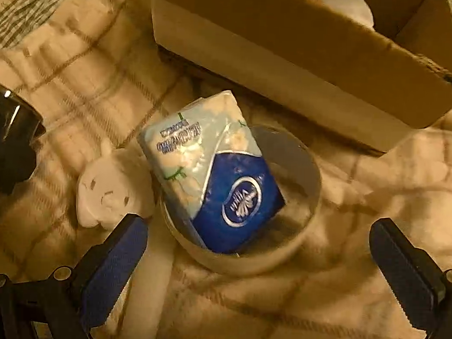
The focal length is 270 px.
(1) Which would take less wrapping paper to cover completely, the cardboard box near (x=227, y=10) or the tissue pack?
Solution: The tissue pack.
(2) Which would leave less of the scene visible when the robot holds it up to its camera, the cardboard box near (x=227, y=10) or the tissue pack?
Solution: The cardboard box.
